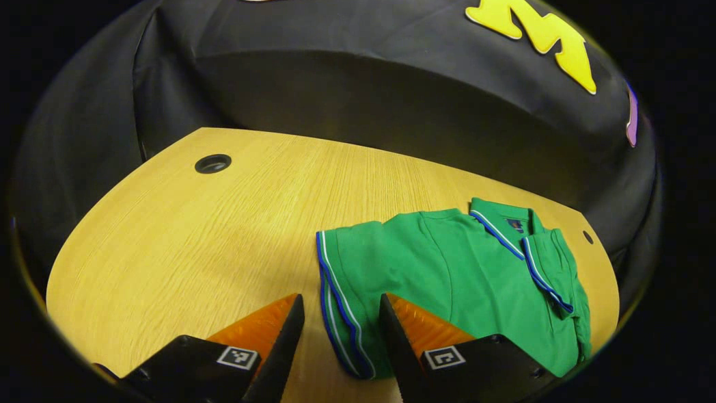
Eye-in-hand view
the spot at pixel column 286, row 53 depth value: 26.3 centimeters
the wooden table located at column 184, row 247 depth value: 14.7 centimeters
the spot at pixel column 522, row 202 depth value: 34.4 centimeters
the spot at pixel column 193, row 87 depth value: 28.7 centimeters
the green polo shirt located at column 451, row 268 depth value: 18.5 centimeters
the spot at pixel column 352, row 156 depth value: 33.2 centimeters
